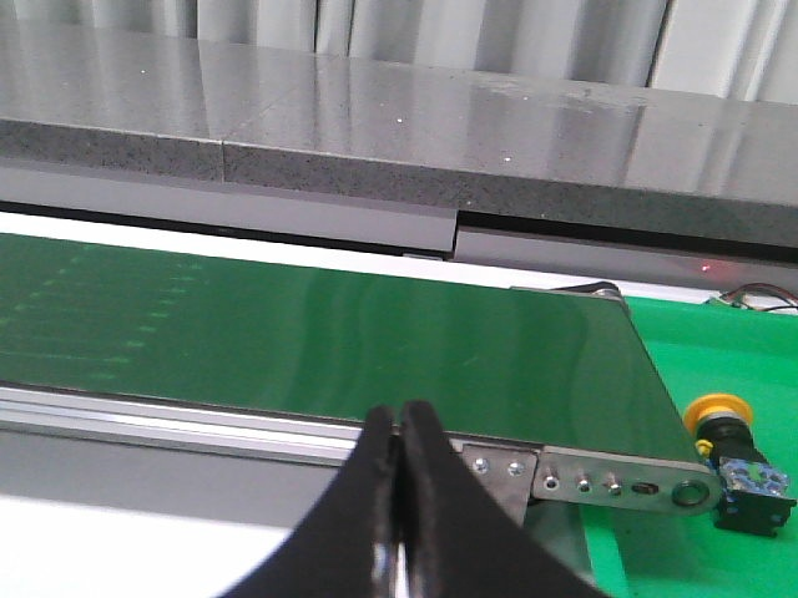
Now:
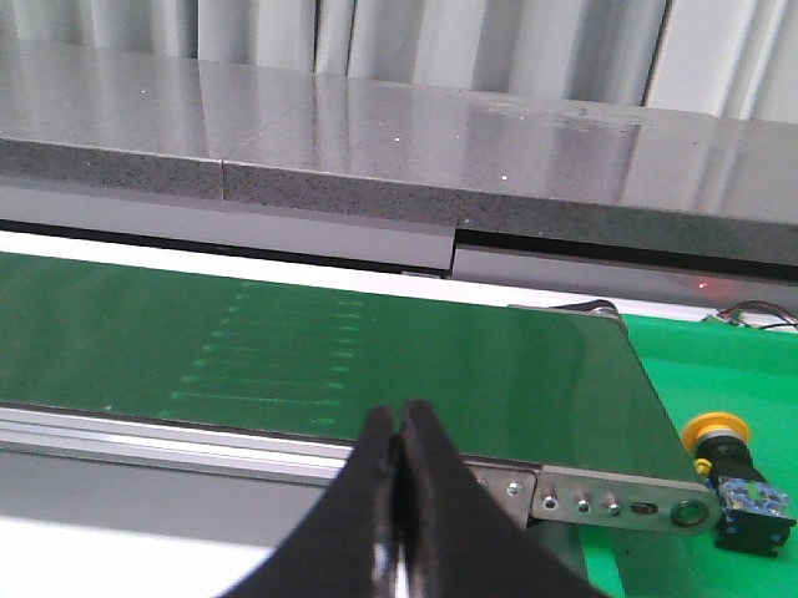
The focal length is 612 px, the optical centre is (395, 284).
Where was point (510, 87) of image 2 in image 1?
[513, 68]
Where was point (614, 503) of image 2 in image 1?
[614, 484]
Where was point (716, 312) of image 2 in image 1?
[719, 294]
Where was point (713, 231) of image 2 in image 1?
[718, 212]
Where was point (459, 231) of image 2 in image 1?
[461, 212]
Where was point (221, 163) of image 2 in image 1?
[221, 144]
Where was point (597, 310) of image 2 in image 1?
[600, 292]
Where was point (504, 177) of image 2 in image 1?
[507, 158]
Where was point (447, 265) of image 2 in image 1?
[449, 247]
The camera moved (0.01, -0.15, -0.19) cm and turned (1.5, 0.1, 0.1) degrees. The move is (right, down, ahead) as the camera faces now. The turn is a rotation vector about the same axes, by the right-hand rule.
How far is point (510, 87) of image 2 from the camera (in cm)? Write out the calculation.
Match in image 1: (513, 68)
Lens distortion: small
With the camera's turn undone = (513, 68) rotated by (-1.5, -0.1, -0.1) degrees = (510, 86)
Parallax in y = 86 - 87 = -1 px, too small to triangulate
Estimated depth: about 111.6 cm
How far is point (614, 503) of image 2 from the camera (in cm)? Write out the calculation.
Match in image 1: (614, 484)
Lens distortion: small
With the camera's turn undone = (614, 484) rotated by (-1.5, -0.1, -0.1) degrees = (615, 501)
Parallax in y = 501 - 503 = -2 px, too small to triangulate
Estimated depth: about 27.4 cm
